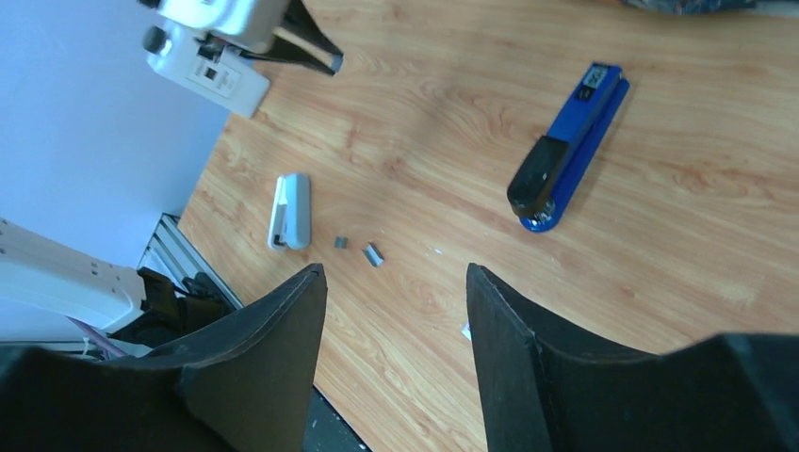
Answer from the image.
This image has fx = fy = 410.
Input: Looking at this frame, how far are the fingertips from the stapler at (542, 187)?
[a] 0.210 metres [b] 0.135 metres
Output: a
